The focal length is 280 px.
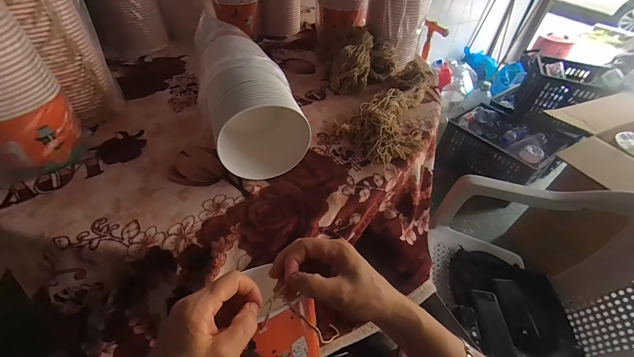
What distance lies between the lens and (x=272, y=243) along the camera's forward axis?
1.604ft

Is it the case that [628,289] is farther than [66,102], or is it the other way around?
[628,289]

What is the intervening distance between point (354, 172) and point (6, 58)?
0.576 metres

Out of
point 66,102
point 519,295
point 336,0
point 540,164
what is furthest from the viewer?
point 540,164

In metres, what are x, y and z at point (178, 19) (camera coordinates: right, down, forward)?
(-0.475, -0.544, 0.972)

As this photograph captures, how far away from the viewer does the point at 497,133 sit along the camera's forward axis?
1.527 meters

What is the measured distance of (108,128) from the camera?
2.137 ft

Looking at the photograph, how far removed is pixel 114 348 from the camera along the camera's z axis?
42.8 centimetres

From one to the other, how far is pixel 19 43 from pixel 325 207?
54.2 centimetres

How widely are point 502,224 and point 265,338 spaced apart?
1562 millimetres

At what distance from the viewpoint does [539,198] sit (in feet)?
2.575

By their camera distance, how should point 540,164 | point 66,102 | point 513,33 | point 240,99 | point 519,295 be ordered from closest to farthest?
point 240,99
point 66,102
point 519,295
point 540,164
point 513,33

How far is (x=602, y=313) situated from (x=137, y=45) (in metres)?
1.482

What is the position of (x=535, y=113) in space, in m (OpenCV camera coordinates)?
(1.125, -0.337, 1.460)

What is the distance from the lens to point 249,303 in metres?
0.261

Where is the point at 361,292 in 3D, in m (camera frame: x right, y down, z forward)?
(0.042, 0.108, 0.269)

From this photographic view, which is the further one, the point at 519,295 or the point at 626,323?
the point at 519,295

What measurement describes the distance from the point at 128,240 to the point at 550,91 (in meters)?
1.778

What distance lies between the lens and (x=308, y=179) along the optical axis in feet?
1.822

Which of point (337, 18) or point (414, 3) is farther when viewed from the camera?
point (337, 18)

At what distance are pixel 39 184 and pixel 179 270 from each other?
33.0cm

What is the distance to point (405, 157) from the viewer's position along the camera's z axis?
60.3 cm

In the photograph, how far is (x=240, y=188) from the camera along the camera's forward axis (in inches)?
21.14
